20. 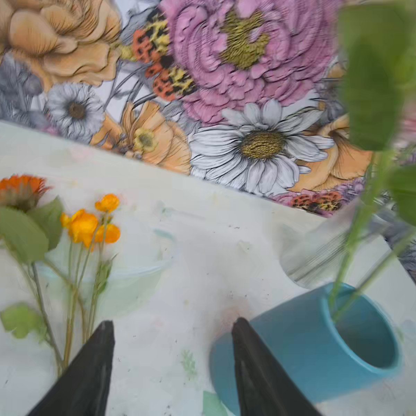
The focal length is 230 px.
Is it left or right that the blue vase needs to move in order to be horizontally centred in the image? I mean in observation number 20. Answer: left
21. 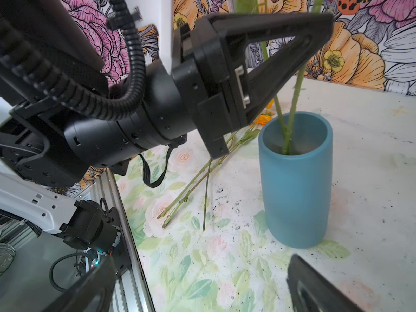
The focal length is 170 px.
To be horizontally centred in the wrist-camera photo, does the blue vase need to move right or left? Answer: left
